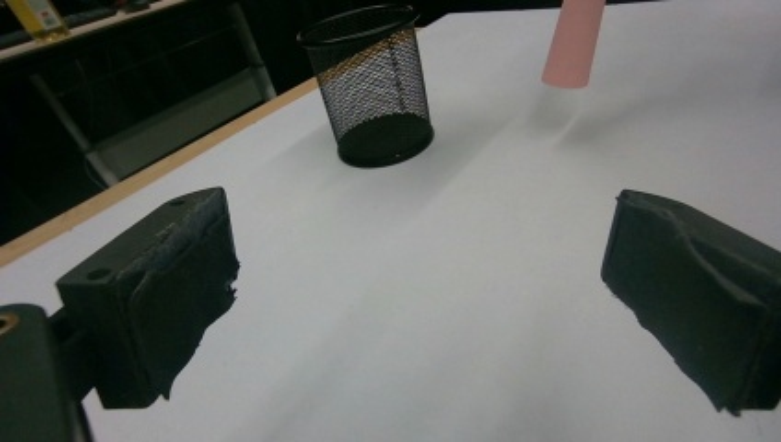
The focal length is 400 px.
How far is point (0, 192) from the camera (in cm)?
127.1
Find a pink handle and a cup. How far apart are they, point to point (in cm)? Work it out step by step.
Pink handle: pixel (573, 45), depth ≈ 26.1 cm
Cup: pixel (360, 45), depth ≈ 25.9 cm
Offset across the image ≈ 14.0 cm
Depth offset = 26.1 − 25.9 = 0.2 cm
Total distance = √(offset across the image² + depth offset²) = √(14.0² + 0.2²) = 14.0 cm
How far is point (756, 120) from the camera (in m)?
0.27
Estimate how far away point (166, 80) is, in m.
1.59
